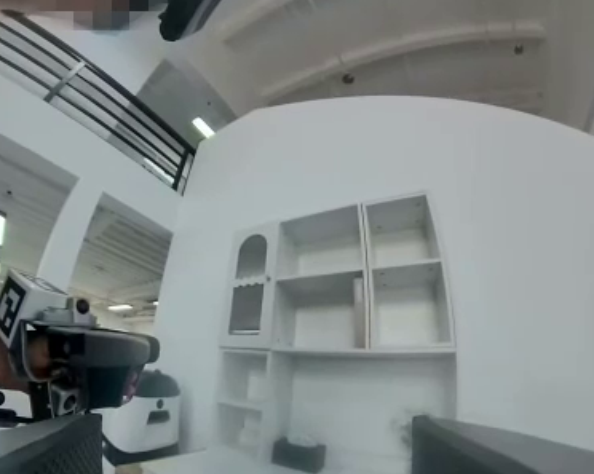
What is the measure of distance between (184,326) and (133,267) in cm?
225.5

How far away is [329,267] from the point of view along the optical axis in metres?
1.310

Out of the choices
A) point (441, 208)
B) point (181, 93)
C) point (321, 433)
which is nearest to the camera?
point (321, 433)

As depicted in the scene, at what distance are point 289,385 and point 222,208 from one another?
1454mm

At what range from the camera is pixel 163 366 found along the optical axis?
137.7 centimetres

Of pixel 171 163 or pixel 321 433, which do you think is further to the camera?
pixel 171 163

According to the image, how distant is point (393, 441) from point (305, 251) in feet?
3.436

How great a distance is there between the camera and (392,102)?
1.796 m

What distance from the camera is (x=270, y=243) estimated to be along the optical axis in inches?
47.72

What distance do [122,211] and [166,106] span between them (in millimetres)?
2807

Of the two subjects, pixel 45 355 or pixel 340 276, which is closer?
pixel 45 355

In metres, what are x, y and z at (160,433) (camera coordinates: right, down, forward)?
(-0.694, 0.993, 0.849)

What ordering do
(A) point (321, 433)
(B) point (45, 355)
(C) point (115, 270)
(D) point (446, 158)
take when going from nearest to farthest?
(B) point (45, 355)
(A) point (321, 433)
(D) point (446, 158)
(C) point (115, 270)

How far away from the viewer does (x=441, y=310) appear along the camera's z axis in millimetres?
892

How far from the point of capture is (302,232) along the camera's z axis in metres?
1.333

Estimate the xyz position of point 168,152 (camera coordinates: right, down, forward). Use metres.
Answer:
(-1.477, -1.078, 2.678)

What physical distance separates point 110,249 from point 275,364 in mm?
2909

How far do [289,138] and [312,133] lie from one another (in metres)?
0.202

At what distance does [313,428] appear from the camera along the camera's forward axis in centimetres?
87.9

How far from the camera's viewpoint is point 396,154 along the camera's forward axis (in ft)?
4.950

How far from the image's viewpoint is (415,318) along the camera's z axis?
3.296 feet

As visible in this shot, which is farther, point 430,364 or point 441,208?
point 441,208

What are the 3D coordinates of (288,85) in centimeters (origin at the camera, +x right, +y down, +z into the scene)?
(-9.8, -313.5, 486.7)
